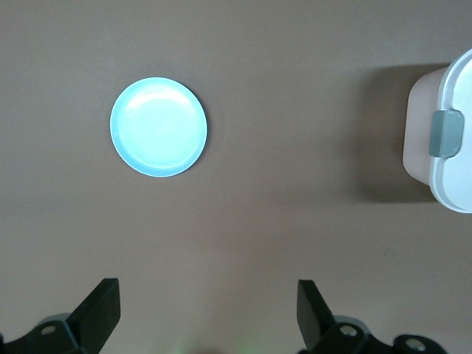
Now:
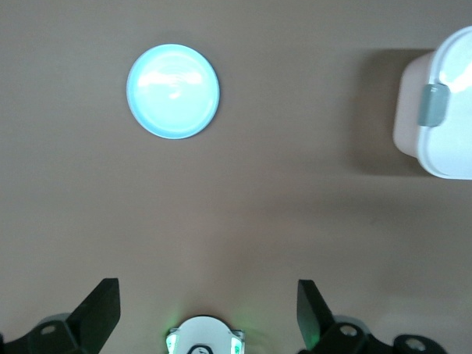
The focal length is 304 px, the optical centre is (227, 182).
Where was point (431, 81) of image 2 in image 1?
[442, 107]
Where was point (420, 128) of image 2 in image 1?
[433, 159]
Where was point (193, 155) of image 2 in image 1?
[185, 191]
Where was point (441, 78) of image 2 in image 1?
[453, 103]
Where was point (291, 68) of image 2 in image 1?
[284, 94]
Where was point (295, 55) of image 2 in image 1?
[288, 80]
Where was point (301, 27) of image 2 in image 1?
[293, 49]
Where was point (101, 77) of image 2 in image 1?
[82, 116]
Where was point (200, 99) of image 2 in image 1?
[188, 133]
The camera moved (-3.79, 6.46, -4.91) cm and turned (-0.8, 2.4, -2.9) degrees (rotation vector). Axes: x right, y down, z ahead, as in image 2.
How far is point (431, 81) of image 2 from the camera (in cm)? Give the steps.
Match in image 1: (442, 107)
Lens distortion: small
Without the rotation = (442, 107) rotated by (0.8, -2.4, 2.9) degrees = (428, 115)
Shift in y = 115 − 81 = 34 px
Pixels from centre = 115 − 182 = -67 px
Depth = (focal length × move down − pixels from centre × move ahead) / shift = (304 × 6.46 − (-67) × (-4.91)) / 34 = (1963.84 − 328.97) / 34 = 1634.87 / 34 = 48.1 cm
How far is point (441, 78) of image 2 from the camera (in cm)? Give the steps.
Match in image 1: (453, 103)
Lens distortion: small
Without the rotation = (453, 103) rotated by (0.8, -2.4, 2.9) degrees = (438, 112)
Shift in y = 112 − 78 = 34 px
Pixels from centre = 112 − 182 = -70 px
Depth = (focal length × move down − pixels from centre × move ahead) / shift = (304 × 6.46 − (-70) × (-4.91)) / 34 = (1963.84 − 343.7) / 34 = 1620.14 / 34 = 47.7 cm
